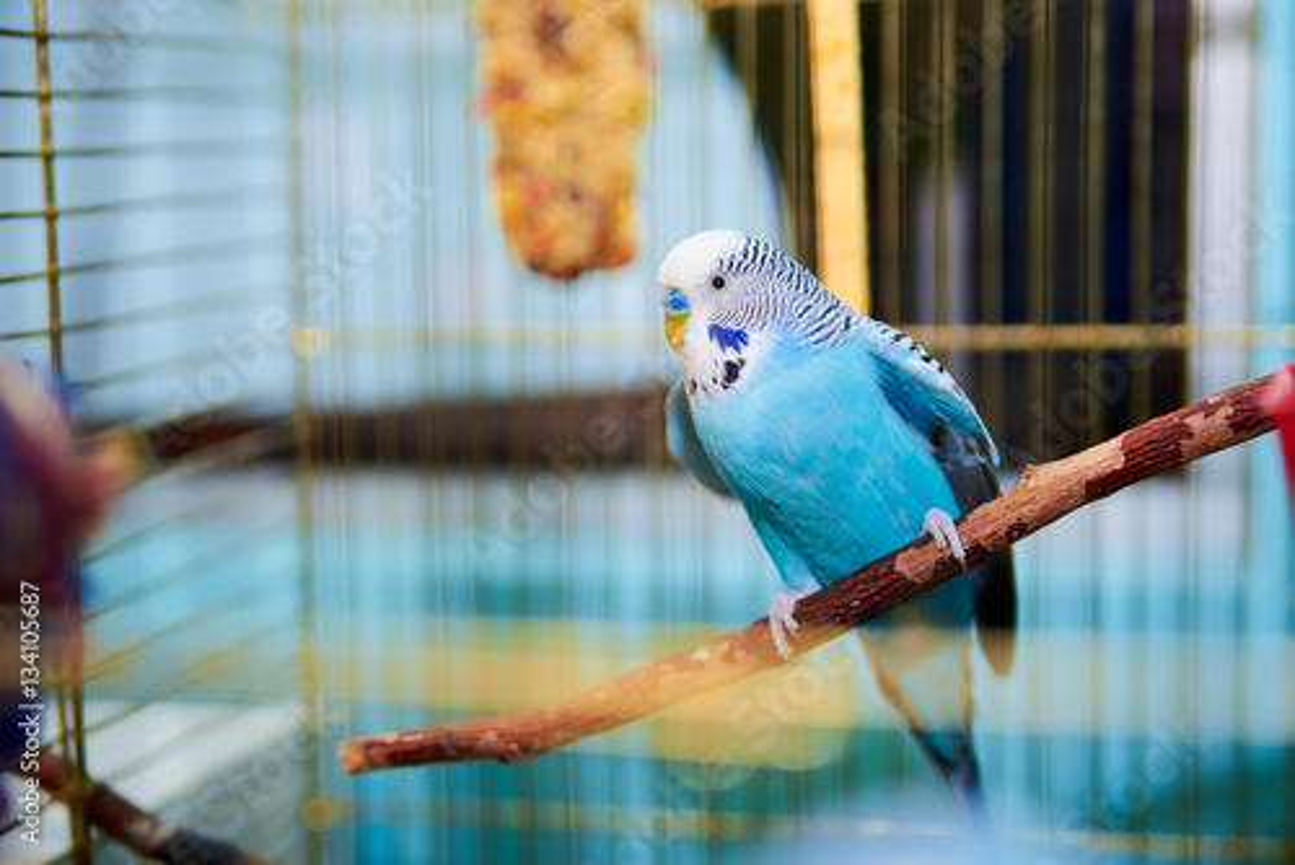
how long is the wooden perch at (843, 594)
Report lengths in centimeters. 25.1 centimeters
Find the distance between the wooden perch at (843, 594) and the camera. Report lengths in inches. 20.6 inches
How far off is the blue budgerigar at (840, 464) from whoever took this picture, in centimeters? 52.0 centimeters
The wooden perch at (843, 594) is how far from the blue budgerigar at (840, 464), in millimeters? 34 millimeters
